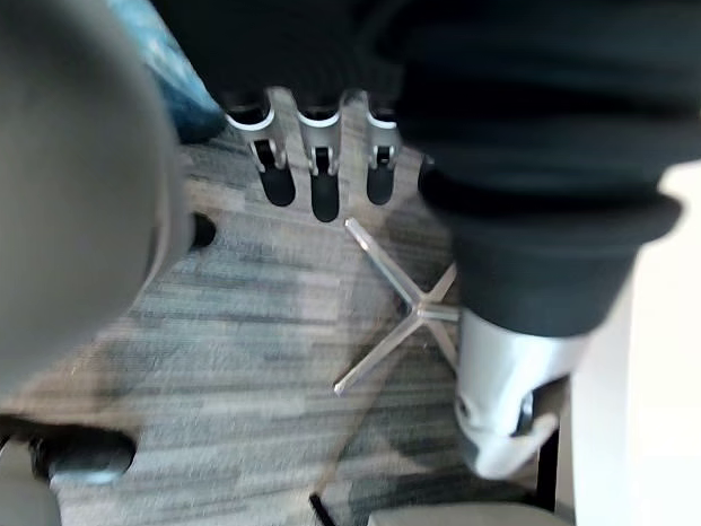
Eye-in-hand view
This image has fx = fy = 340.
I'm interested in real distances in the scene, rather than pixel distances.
the spot at <548, 359> distance from the spot at <273, 300> = 23.5 inches
the spot at <277, 279> to the spot at <220, 511> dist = 16.0 inches
Euclidean distance the spot at <334, 310> to the spot at <459, 252> = 24.5 inches
the spot at <459, 252> depth estimate = 2.5 inches
larger camera distance the spot at <548, 359> or the spot at <273, 300> = The spot at <273, 300>
the spot at <220, 511> range from camera = 22.7 inches
range to the spot at <334, 310> = 26.7 inches
the spot at <277, 279> depth estimate = 25.0 inches
